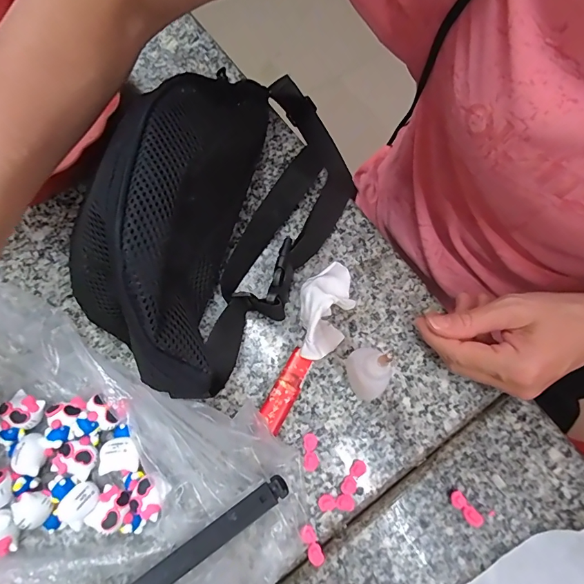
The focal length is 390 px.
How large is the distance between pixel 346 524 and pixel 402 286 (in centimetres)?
18.3

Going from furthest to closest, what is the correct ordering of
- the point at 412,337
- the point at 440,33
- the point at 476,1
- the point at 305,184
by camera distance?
the point at 305,184, the point at 412,337, the point at 440,33, the point at 476,1

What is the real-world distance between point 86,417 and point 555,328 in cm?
31.6

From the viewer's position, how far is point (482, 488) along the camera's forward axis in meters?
0.275

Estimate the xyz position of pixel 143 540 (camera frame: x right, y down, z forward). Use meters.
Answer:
(-0.100, 0.168, 0.266)

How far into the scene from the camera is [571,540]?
0.260 metres

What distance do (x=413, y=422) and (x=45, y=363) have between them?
0.278m

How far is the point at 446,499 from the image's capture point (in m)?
0.273

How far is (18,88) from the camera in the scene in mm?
222

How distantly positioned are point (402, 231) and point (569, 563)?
29.8cm

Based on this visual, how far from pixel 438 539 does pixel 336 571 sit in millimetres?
71

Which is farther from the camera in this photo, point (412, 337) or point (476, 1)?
point (412, 337)

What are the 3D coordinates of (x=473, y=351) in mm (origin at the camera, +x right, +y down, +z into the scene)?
(122, 40, 266)

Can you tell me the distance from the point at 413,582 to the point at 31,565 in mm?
245

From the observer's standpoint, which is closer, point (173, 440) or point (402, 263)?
point (173, 440)

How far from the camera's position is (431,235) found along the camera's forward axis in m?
0.382

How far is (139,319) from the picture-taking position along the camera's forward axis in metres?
0.216

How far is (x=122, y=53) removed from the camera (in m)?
0.265

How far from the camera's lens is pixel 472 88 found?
227 mm

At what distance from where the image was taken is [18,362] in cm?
30.3

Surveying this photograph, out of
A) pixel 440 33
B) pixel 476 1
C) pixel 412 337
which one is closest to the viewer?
pixel 476 1

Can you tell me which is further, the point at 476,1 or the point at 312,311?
the point at 312,311

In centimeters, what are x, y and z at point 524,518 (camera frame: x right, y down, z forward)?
(15.9, 15.5, 27.0)
